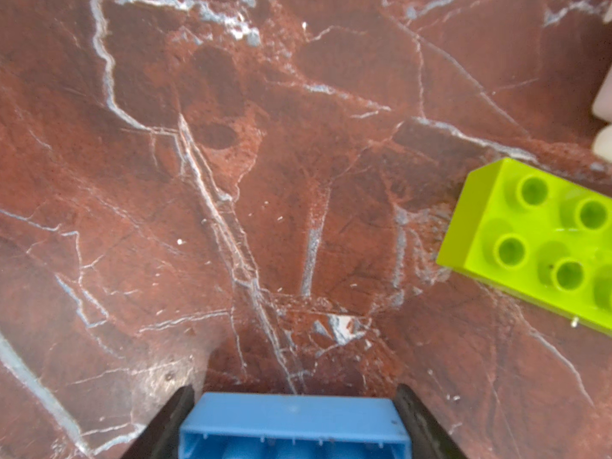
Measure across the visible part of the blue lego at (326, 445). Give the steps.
True size: about 6.3 cm
Edge pixels: (179, 445), (410, 445)
Size in the image = 410 - 179 = 231 px
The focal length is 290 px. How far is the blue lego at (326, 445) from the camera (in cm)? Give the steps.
Depth = focal length * true size / size in the image = 290 * 6.3 / 231 = 7.9 cm
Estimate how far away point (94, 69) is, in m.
0.106
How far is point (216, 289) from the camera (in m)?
0.104
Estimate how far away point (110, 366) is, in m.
0.106
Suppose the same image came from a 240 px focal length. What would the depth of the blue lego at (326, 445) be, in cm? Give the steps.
Depth = focal length * true size / size in the image = 240 * 6.3 / 231 = 6.5 cm
